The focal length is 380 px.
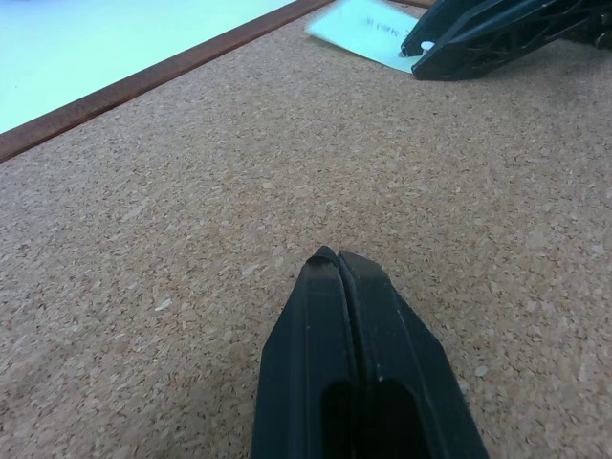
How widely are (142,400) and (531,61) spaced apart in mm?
212

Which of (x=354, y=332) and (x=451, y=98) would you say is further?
(x=451, y=98)

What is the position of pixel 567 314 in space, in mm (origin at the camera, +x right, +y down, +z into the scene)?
(67, 21, 95)

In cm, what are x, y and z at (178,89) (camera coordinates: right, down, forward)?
(-6.2, -6.9, 18.2)

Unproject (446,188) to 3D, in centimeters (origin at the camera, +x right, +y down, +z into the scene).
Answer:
(4.7, -1.4, 12.7)

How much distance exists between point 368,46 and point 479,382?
0.174m

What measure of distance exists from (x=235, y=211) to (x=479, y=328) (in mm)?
80

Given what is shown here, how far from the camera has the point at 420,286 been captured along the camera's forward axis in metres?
0.103

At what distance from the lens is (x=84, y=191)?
137 millimetres

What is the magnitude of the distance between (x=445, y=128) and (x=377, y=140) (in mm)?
28

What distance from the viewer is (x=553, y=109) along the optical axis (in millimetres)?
153

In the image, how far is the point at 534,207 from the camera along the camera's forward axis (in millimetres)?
119

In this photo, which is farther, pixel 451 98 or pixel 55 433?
pixel 451 98

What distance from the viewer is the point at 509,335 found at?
0.092 m

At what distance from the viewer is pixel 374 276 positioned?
84 millimetres

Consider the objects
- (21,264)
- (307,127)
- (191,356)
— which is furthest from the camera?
(307,127)

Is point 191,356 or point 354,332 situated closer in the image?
point 354,332

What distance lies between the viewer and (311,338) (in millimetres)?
66

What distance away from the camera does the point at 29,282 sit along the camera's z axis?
111mm

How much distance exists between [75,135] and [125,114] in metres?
0.023

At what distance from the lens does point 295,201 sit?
127mm

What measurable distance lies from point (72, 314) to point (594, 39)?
0.255 meters

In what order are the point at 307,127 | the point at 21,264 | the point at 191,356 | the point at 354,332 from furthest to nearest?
the point at 307,127
the point at 21,264
the point at 191,356
the point at 354,332
